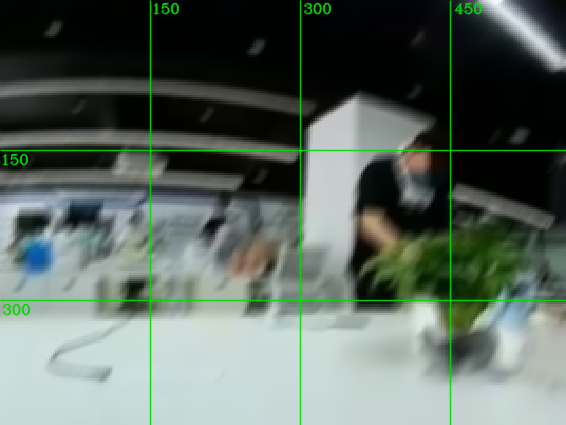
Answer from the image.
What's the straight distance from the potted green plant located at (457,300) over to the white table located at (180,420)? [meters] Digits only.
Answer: 0.60
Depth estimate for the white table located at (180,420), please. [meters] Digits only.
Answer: 0.42
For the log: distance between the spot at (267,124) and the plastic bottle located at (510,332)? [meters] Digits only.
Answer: 4.06
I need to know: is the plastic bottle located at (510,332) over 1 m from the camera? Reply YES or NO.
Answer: NO.
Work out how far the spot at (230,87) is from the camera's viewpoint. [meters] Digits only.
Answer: 3.30
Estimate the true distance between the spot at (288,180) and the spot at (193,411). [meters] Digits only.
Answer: 4.94
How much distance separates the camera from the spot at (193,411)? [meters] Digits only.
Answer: 0.44
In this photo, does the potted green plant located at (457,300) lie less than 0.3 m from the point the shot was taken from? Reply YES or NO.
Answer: NO.
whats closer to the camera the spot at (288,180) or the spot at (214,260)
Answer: spot at (214,260)
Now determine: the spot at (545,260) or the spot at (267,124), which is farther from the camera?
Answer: spot at (545,260)
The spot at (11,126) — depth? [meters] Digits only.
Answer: 3.52
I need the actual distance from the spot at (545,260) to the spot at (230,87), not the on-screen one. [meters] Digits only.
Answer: 6.29
